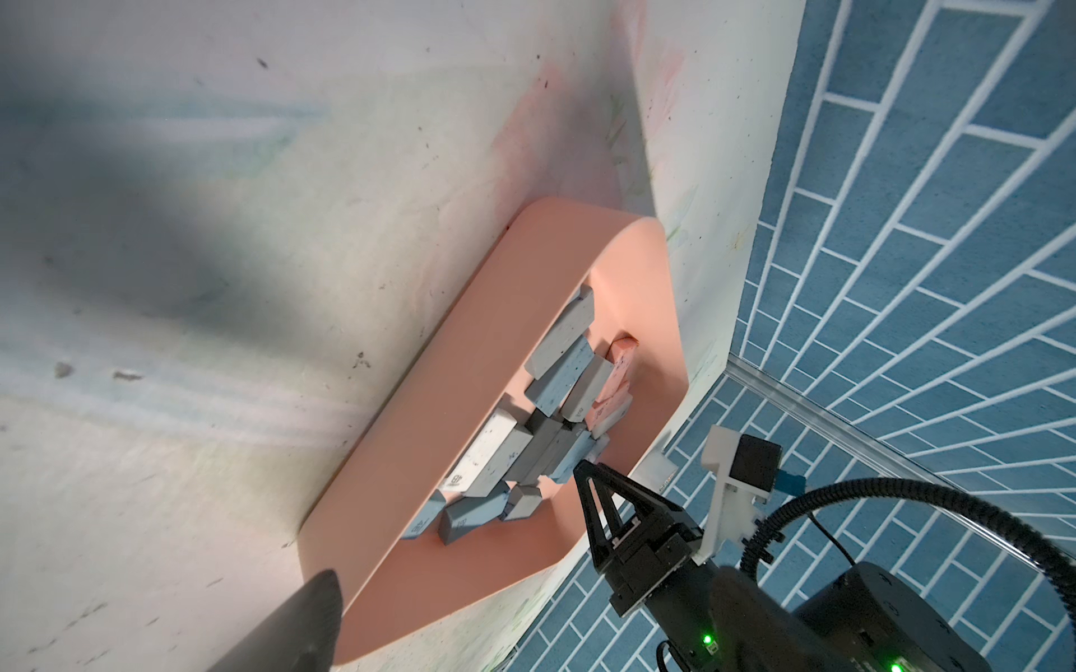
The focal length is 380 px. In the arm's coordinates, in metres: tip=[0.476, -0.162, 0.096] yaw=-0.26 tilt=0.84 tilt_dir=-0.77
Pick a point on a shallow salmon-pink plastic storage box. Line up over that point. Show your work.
Shallow salmon-pink plastic storage box: pixel (401, 465)
Where the gripper would land: (432, 462)
Offset right in the picture ≈ -0.007 m
Offset up in the picture ≈ -0.009 m
Picture right, in the arm's axes = (cos(yaw), sin(yaw)) = (cos(-0.26), sin(-0.26)) = (0.966, -0.257)
Picture up, in the arm's axes = (-sin(yaw), cos(yaw)) = (0.257, 0.966)
Move = offset right × picture right + offset up × picture up = -0.007 × (0.966, -0.257) + (-0.009) × (0.257, 0.966) = (-0.009, -0.007) m
Goal = tip + move = (0.476, -0.162) + (-0.009, -0.007) = (0.467, -0.169) m
Distance to move = √((-0.009)² + (-0.007)²) = 0.011 m
Already lined up (within 0.02 m)? 0.011 < 0.02, so yes
